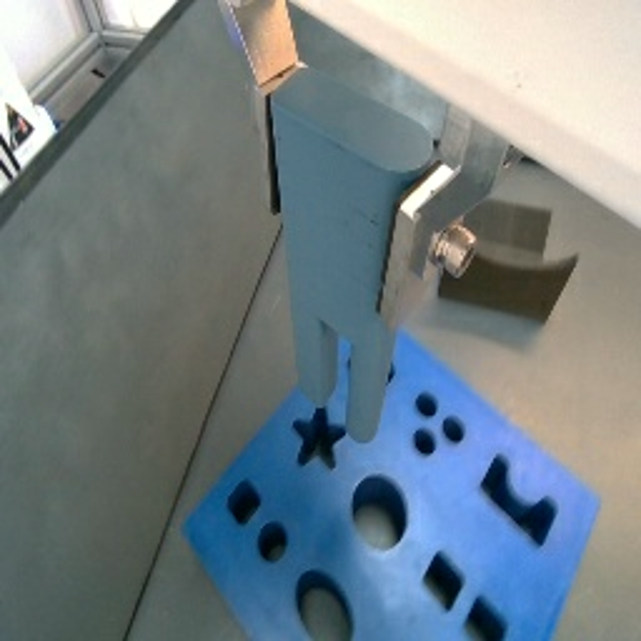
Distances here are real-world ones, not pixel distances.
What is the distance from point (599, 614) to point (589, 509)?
2.69 inches

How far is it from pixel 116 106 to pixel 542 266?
17.40 inches

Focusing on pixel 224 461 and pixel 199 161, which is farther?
pixel 199 161

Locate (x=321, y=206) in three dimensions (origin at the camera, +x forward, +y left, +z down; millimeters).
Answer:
(143, -3, -32)

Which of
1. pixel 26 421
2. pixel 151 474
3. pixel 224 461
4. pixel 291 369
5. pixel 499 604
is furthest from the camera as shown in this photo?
pixel 291 369

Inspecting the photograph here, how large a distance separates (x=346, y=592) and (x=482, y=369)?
0.231m

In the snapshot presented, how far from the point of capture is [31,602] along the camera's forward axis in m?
0.270

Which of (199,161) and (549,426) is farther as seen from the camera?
(199,161)

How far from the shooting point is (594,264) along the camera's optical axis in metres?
0.472

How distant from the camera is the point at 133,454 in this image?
1.104 feet

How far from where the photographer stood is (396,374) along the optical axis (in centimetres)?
35.5

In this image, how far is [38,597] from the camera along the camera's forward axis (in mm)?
274

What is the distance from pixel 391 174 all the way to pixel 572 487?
0.949ft

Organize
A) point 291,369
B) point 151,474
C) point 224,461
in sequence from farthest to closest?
point 291,369 → point 224,461 → point 151,474

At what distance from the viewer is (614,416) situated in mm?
379

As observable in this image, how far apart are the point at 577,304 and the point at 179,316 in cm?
44.0

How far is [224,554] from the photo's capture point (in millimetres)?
290

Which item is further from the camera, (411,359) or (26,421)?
(411,359)

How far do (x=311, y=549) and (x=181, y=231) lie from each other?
0.269m

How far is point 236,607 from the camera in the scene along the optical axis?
0.898ft

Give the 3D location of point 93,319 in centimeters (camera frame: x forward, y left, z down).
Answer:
(33.3, 18.7, -0.3)

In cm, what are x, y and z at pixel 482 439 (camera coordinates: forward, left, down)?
(32.2, -13.9, 7.2)

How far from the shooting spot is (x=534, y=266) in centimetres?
39.4
